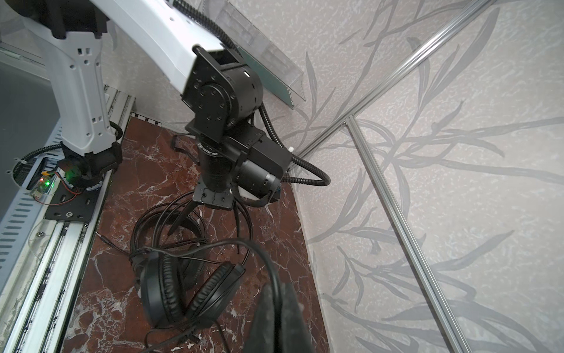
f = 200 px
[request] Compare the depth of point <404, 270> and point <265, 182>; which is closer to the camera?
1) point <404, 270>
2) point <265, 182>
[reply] 2
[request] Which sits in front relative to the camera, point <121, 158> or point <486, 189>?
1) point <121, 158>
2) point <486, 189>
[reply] 1
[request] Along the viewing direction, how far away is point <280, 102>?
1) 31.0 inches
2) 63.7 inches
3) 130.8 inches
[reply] 1
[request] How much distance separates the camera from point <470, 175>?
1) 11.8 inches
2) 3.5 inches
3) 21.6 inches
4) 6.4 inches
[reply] 3
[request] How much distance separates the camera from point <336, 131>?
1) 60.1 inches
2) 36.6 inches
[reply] 2
